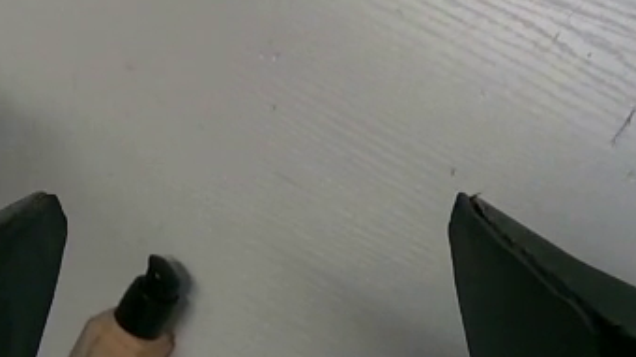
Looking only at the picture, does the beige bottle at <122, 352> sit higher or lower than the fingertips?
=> lower
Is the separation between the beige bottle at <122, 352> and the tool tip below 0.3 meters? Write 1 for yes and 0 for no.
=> 1
